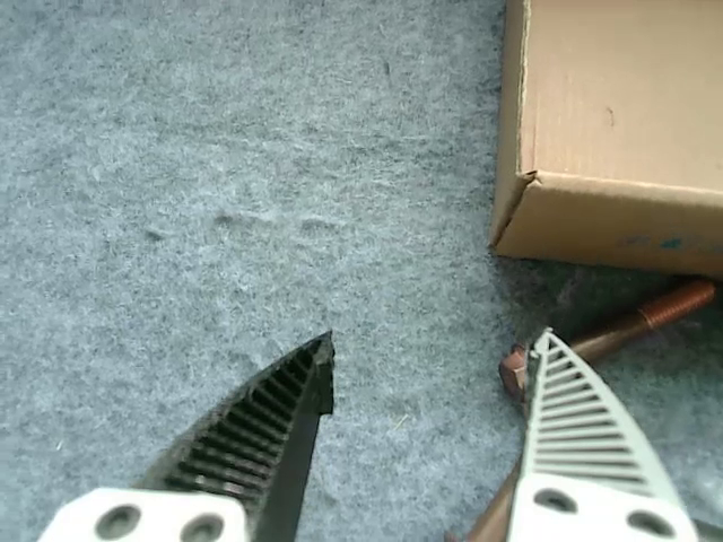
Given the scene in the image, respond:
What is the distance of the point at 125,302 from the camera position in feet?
0.63

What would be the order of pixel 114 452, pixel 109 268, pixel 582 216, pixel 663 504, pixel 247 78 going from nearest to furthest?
pixel 663 504 < pixel 582 216 < pixel 114 452 < pixel 109 268 < pixel 247 78

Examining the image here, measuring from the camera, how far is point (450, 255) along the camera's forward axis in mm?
183

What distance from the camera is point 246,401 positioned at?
0.335 feet

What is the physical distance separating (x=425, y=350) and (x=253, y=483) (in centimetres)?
9.7

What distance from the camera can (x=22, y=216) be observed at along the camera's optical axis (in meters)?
0.21

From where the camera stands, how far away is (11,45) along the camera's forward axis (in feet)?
0.80

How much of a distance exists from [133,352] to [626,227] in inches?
6.58

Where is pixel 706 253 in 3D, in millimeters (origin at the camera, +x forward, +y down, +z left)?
(153, -5, -103)

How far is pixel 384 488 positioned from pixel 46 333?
136mm

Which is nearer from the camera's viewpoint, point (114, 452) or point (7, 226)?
point (114, 452)

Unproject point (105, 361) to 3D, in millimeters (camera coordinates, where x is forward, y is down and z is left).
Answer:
(185, 33, 92)

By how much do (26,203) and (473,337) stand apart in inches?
7.40

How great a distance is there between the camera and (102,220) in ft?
0.67

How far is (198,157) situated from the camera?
210 mm

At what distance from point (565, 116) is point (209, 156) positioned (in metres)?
0.14

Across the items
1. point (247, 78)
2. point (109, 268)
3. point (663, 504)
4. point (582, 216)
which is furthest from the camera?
point (247, 78)

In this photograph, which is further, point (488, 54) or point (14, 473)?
point (488, 54)

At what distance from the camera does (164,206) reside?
0.20m

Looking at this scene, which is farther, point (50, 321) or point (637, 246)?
point (50, 321)

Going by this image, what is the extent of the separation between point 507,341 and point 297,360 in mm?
84

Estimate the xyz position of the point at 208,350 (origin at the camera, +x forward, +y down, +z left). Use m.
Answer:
(0.182, 0.028, 0.054)

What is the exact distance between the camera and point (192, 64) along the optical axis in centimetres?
22.6
